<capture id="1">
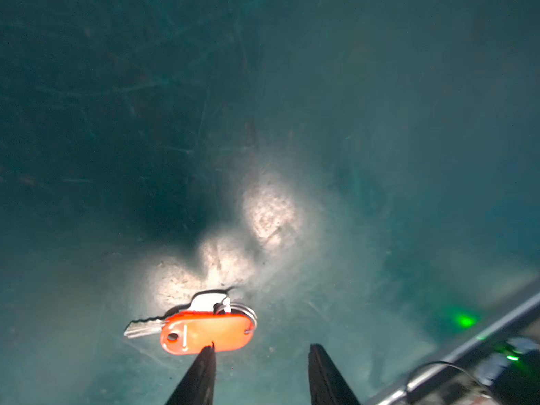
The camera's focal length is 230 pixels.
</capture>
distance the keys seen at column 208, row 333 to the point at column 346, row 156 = 11.1 cm
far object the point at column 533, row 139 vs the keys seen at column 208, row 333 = the point at column 533, row 139
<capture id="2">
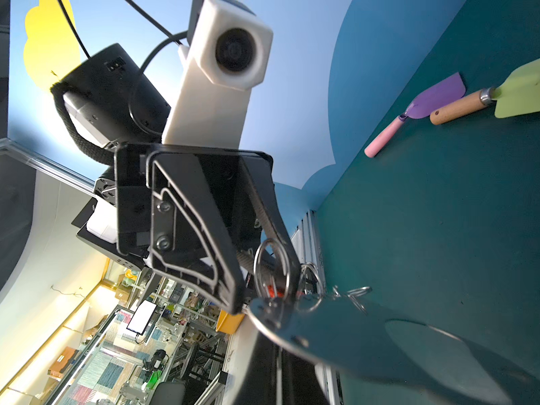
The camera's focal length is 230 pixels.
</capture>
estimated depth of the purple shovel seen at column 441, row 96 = 35.8 cm
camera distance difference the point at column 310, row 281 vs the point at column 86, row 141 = 30.7 cm
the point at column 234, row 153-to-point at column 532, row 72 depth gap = 9.4 cm
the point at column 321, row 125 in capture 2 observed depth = 61.3 cm
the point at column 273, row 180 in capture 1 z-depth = 10.6 cm
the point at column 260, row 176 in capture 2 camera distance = 13.2 cm
